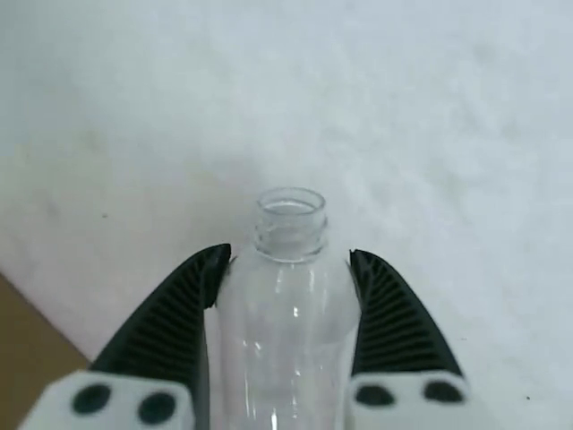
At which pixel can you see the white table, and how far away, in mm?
(429, 107), 130 mm

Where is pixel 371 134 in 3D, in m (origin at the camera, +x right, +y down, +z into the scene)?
(0.026, -0.027, 0.135)

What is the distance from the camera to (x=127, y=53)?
0.129 meters

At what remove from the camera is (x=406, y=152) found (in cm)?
13.6

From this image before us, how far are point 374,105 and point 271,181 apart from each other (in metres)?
0.043

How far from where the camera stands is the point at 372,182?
141 millimetres

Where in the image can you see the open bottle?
[288,313]

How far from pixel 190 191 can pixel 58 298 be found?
0.077 m

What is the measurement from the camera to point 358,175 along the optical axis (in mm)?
140

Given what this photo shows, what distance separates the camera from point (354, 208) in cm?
14.5

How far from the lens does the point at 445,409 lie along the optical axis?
0.237ft

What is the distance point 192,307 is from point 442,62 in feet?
0.339

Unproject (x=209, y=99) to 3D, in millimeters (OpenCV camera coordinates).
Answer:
(-28, -38, 133)

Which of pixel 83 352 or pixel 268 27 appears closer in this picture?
pixel 268 27

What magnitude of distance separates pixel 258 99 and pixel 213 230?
2.02 inches

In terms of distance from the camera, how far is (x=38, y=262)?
0.162 meters

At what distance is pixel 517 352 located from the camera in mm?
166
